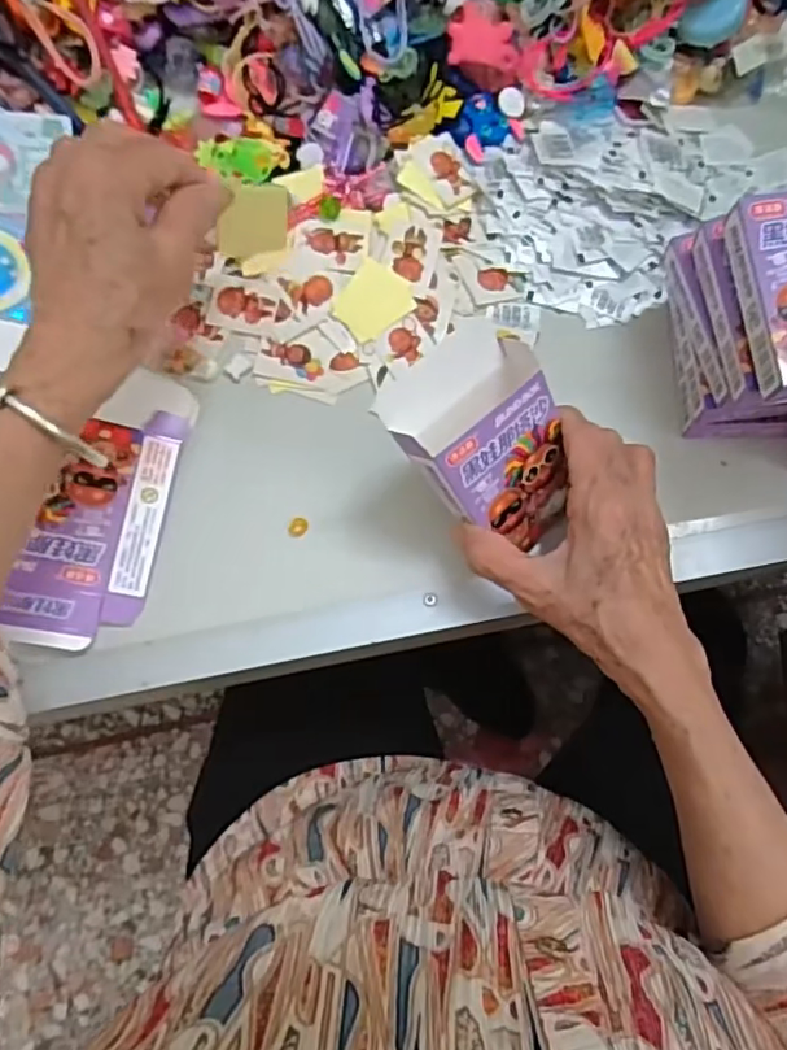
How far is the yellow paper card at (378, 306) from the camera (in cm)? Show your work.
Edges: (406, 280), (354, 339)
Actual size ≈ 4.5 cm
Size in the image = sqrt((406 - 354)^2 + (339 - 280)^2) = 79 px
Focal length ≈ 740 px
Distance = focal length * actual size / size in the image = 740 * 4.5 / 79 = 42.2 cm
